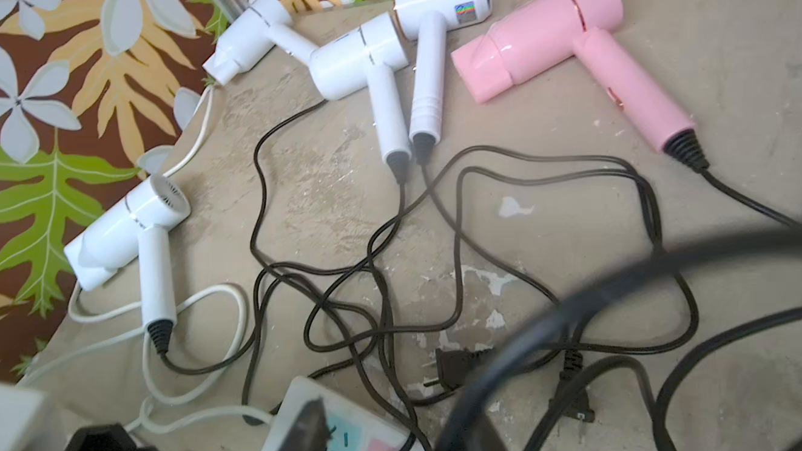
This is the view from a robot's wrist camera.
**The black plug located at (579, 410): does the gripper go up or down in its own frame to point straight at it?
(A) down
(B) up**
(A) down

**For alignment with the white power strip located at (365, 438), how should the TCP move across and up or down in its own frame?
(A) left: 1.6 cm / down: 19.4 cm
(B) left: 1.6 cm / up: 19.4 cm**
(A) left: 1.6 cm / down: 19.4 cm

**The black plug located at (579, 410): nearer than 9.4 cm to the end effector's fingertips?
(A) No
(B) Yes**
(A) No

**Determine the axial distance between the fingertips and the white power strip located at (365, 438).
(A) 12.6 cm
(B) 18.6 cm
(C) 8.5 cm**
(A) 12.6 cm

